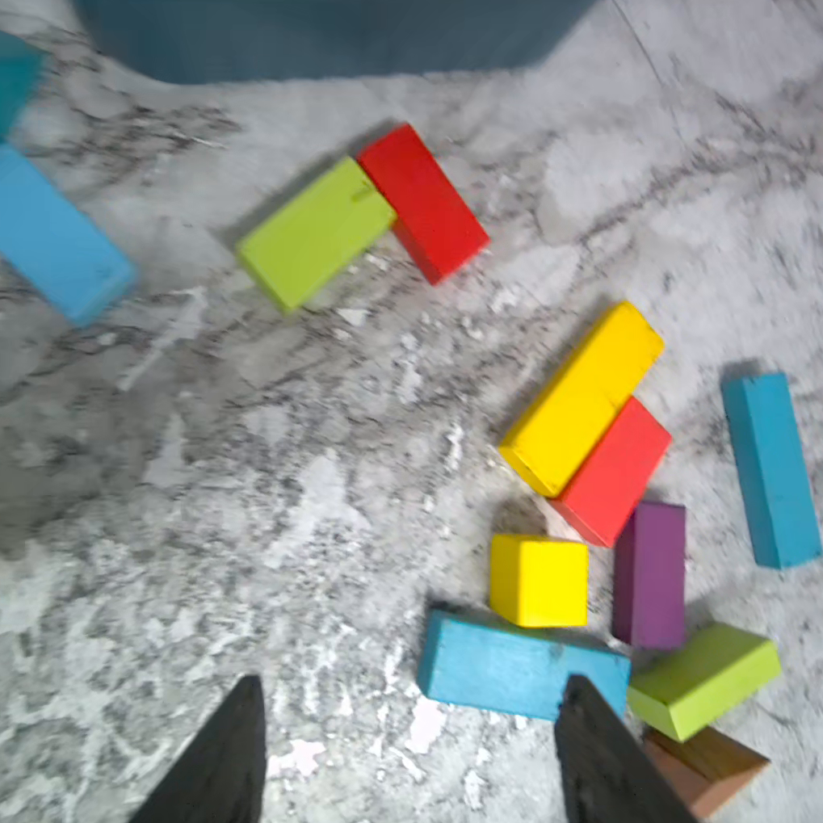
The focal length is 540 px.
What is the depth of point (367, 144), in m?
0.234
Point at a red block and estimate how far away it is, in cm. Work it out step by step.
Location: (610, 471)
Opposite edges: (590, 453), (643, 494)
Span in pixels = sqrt((643 - 590)^2 + (494 - 453)^2) = 67 px
Physical span ≈ 2.9 cm
Depth = focal length * physical span / span in pixels = 540 * 2.9 / 67 = 23.4 cm
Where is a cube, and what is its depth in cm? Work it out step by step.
Location: (539, 580)
Opposite edges: (490, 580), (587, 582)
Span in pixels = sqrt((587 - 490)^2 + (582 - 580)^2) = 97 px
Physical span ≈ 3.7 cm
Depth = focal length * physical span / span in pixels = 540 * 3.7 / 97 = 20.6 cm
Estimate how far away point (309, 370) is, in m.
0.217
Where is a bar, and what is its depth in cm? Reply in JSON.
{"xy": [581, 396], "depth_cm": 23.3}
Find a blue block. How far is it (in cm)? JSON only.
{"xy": [522, 669], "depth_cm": 21.4}
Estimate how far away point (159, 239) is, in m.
0.207
